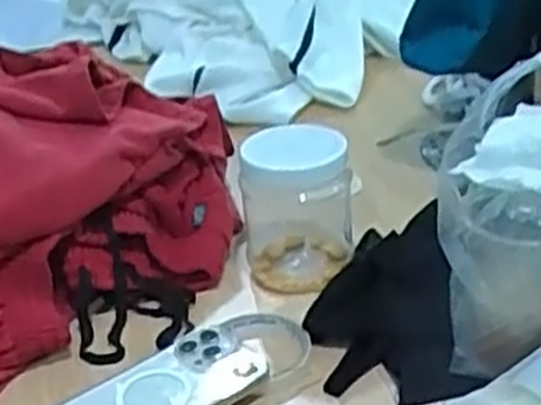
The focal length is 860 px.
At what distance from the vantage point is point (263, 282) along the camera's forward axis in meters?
0.770

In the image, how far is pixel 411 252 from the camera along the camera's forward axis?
71.3cm

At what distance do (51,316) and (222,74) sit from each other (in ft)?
1.556

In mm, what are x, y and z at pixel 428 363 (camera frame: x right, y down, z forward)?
(116, 119, 632)

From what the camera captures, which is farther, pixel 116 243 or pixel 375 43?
pixel 375 43

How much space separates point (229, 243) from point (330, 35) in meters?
0.442

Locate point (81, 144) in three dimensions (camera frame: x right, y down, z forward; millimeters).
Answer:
(-163, -50, 748)

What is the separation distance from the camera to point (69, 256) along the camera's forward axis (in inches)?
27.42

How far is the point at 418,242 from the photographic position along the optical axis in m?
0.714

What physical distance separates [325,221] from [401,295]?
14.7 centimetres

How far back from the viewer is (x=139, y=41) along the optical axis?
1.296m

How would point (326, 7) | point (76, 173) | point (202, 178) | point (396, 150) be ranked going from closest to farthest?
point (76, 173) → point (202, 178) → point (396, 150) → point (326, 7)

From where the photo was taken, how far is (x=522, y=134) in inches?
21.98

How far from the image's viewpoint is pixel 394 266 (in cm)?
71.1

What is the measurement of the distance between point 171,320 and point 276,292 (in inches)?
3.74

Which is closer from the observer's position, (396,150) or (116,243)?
(116,243)

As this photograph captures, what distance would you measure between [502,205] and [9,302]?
376 millimetres

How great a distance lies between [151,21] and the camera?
1269mm

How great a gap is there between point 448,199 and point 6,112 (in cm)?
38.4

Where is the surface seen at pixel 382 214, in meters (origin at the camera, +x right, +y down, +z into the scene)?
(0.121, 0.013, 0.933)

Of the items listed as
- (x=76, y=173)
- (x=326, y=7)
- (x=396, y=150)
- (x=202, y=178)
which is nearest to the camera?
(x=76, y=173)

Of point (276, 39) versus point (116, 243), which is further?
point (276, 39)

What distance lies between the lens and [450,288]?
623 mm
